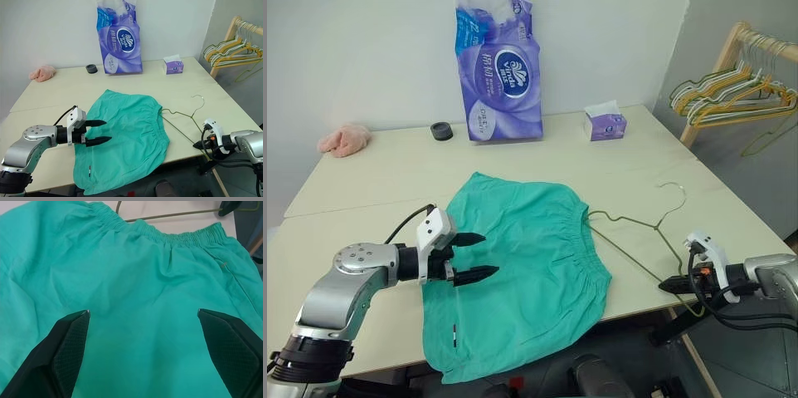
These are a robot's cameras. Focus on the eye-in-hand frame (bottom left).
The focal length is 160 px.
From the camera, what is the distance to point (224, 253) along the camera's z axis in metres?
0.226

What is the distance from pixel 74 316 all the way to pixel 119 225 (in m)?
0.207

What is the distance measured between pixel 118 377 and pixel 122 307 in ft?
0.222

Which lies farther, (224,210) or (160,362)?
(224,210)

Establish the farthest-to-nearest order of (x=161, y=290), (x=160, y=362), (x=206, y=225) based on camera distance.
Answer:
1. (x=206, y=225)
2. (x=161, y=290)
3. (x=160, y=362)

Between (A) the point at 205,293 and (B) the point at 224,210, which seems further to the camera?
(B) the point at 224,210

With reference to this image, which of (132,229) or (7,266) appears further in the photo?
(132,229)

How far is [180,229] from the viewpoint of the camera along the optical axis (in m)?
0.276

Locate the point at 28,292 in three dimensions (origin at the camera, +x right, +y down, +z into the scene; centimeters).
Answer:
(-11.2, -0.9, 17.4)

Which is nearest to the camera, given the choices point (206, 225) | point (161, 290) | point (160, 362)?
point (160, 362)

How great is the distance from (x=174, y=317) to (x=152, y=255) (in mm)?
86

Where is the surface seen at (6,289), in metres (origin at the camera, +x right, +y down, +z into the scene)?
(-0.137, -0.012, 0.174)

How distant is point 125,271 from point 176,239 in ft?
0.370

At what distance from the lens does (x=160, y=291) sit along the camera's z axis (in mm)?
194

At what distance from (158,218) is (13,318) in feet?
0.892

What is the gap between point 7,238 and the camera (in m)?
0.208

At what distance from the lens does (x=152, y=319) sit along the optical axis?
0.173 meters

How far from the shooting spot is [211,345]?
0.296 feet

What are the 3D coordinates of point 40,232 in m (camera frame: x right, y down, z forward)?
(-0.128, -0.095, 0.224)

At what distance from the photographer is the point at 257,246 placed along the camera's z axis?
2.448 ft

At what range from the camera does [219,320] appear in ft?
0.269

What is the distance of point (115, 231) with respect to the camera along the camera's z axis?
23.9 centimetres

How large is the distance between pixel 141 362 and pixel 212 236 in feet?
0.683
